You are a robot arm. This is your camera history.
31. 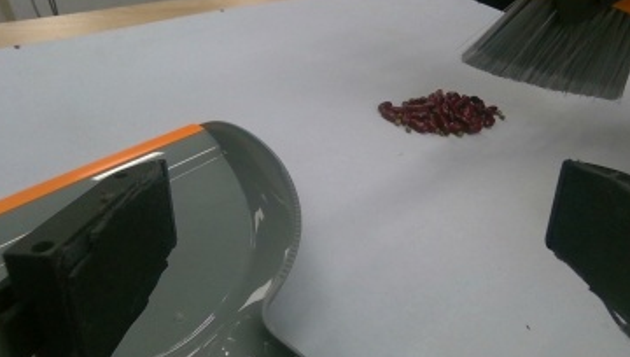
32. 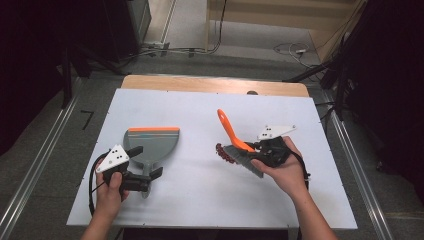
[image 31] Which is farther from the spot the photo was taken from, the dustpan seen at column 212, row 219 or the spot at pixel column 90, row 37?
the spot at pixel column 90, row 37
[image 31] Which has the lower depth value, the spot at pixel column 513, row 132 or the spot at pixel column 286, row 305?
the spot at pixel column 286, row 305
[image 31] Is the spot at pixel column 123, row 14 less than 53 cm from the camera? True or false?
true
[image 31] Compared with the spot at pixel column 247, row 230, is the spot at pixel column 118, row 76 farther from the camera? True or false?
true
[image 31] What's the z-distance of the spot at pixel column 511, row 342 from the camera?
18.1 cm
